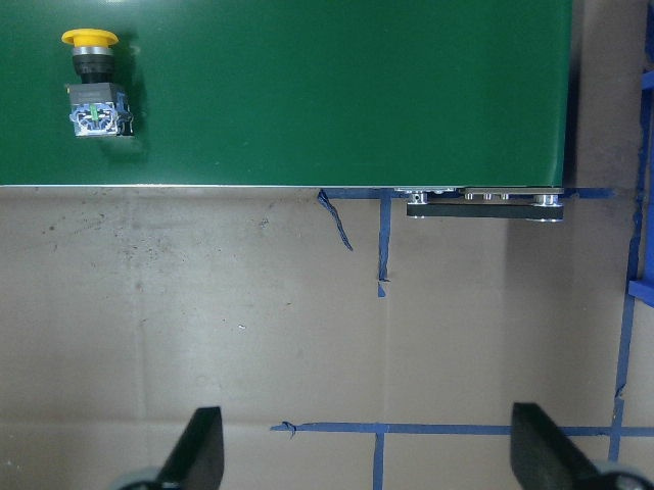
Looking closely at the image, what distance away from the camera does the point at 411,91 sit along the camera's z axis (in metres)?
0.374

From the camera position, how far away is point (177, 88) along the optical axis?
0.381 metres

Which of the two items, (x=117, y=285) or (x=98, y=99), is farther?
(x=117, y=285)

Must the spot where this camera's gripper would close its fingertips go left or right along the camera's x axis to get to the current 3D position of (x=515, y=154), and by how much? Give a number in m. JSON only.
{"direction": "right", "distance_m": 0.136}

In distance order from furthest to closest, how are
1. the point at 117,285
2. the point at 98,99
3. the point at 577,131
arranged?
the point at 117,285
the point at 577,131
the point at 98,99

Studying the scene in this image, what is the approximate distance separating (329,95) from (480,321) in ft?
0.856

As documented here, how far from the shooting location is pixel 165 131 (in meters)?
0.386

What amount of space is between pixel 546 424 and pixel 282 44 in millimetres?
334

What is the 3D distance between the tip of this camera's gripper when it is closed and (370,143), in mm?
261

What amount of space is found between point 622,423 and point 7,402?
63.8cm

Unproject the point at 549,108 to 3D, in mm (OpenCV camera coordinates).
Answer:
(172, -107, 372)

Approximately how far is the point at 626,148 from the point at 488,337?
0.717 feet

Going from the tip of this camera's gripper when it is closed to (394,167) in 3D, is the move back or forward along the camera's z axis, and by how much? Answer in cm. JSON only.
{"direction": "forward", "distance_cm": 22.1}

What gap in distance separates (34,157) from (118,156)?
2.81 inches

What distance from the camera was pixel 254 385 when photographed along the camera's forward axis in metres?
0.487

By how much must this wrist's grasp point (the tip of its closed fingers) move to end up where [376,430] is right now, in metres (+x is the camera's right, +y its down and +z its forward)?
(0.037, 0.133, 0.328)

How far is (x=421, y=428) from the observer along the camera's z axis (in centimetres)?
48.6

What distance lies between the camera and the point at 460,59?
14.55 inches

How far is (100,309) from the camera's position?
48.1 cm

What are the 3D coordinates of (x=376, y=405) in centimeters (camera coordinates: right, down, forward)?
(4.8, 16.4, 48.5)

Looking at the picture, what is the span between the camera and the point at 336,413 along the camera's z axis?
487 millimetres

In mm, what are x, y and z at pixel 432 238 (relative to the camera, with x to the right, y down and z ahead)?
(100, -6, 459)

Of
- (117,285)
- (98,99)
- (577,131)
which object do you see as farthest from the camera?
(117,285)

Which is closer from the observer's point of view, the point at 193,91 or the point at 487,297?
the point at 193,91

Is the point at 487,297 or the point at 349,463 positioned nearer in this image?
the point at 487,297

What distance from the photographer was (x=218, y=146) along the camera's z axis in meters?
0.385

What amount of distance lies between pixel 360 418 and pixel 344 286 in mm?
139
